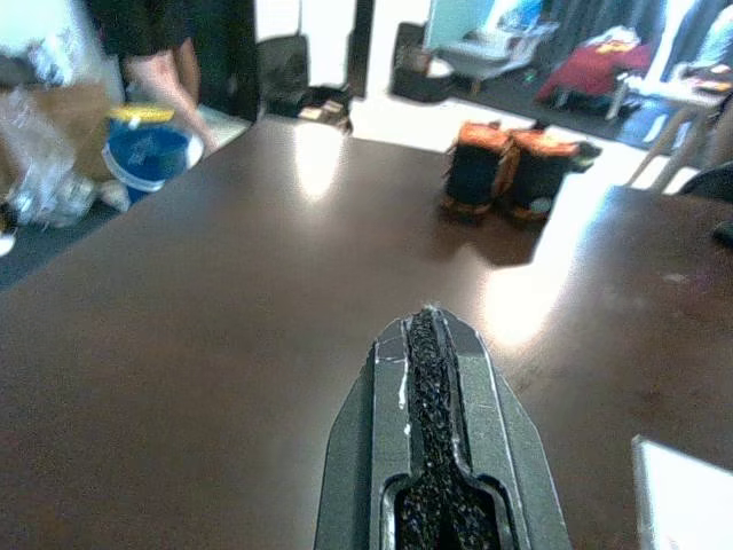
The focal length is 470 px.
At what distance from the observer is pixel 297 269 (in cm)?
41.5

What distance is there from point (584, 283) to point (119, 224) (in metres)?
0.443

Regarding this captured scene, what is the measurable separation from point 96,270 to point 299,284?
0.160 m

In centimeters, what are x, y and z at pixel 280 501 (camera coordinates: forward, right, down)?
(24.0, -4.4, 10.8)

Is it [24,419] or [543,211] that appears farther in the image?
[543,211]

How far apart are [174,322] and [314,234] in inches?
6.89

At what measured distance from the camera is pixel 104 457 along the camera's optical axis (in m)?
0.249

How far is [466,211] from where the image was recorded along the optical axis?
560 millimetres

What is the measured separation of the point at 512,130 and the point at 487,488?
0.571 meters

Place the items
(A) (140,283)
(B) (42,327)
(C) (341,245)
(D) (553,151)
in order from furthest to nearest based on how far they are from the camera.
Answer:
(D) (553,151), (C) (341,245), (A) (140,283), (B) (42,327)

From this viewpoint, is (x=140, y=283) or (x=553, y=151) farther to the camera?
(x=553, y=151)

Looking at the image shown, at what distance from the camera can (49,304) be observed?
0.341 meters

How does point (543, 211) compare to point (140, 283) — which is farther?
point (543, 211)

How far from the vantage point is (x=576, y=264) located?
0.488m

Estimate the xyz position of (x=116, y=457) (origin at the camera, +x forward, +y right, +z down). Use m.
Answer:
(0.249, -0.130, 0.089)

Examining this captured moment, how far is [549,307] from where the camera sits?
0.416m

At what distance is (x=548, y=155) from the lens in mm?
524

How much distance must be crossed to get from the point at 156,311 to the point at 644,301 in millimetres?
424

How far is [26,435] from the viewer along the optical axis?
0.255 meters

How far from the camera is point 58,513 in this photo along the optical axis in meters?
0.224

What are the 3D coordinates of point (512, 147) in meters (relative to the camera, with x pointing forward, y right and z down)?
(0.548, 0.167, -0.159)

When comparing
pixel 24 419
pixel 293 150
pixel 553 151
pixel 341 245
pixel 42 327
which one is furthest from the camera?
pixel 293 150
